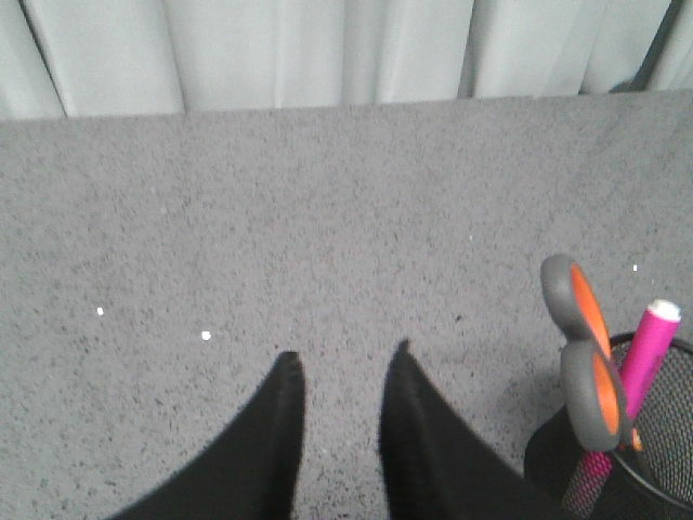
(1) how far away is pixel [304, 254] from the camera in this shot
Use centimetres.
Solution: 41.5 centimetres
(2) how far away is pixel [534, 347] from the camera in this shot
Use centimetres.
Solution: 38.0 centimetres
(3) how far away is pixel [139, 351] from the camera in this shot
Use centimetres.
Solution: 34.4 centimetres
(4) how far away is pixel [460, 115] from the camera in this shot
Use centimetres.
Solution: 56.7 centimetres
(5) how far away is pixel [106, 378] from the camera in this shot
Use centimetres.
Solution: 32.9 centimetres
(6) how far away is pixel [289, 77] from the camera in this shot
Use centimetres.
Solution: 51.7 centimetres
